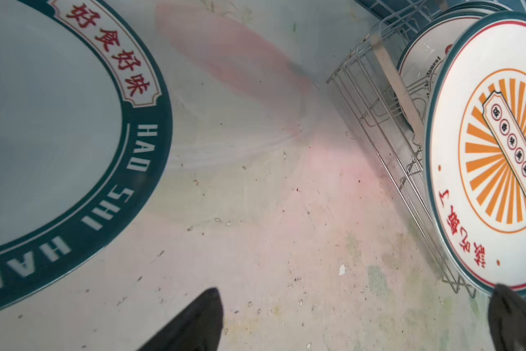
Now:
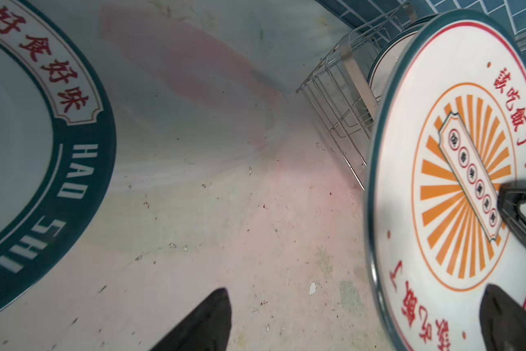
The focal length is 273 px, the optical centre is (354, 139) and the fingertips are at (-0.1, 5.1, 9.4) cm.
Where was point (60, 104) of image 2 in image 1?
[127, 89]
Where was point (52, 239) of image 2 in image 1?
[123, 205]
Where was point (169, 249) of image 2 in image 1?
[215, 222]
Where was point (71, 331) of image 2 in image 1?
[137, 287]
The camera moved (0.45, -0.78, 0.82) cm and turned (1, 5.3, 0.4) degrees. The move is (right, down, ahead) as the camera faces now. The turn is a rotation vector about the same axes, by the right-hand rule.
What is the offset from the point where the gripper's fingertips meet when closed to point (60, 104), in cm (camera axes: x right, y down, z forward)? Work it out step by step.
In image 1: (127, 89)
Lens distortion: small
With the camera's turn undone = (127, 89) rotated by (-1, -5.3, -0.4) degrees = (81, 92)
Shift in x = 81 - 60 = 21 px
Pixels from centre = 81 - 354 = -273 px
Depth = (focal length * move right - pixels from centre * move ahead) / shift = (273 * 0.45 - (-273) * 0.82) / 21 = (122.85 - (-223.86)) / 21 = 346.71 / 21 = 16.5 cm
Right of the camera = (x - centre x) * depth / focal length = (60 - 354) * 16.5 / 273 = -17.8 cm
Down from the camera = (y - centre y) * depth / focal length = (104 - 139) * 16.5 / 273 = -2.1 cm
Offset = (right, down, depth) - fingertips = (-17.8, -2.1, 16.5) - (-0.1, 5.1, 9.4) = (-17.7, -7.2, 7.1) cm
Between the fingers? no
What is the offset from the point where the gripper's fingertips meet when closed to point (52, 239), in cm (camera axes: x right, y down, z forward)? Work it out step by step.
In image 1: (123, 205)
Lens distortion: small, but non-square pixels can throw off triangulation
Estimated depth: about 13.9 cm
Right of the camera: about -15.5 cm
Down from the camera: about 4.7 cm
Offset = (right, down, depth) - fingertips = (-15.5, 4.7, 13.9) - (-0.1, 5.1, 9.4) = (-15.4, -0.4, 4.5) cm
Between the fingers? no
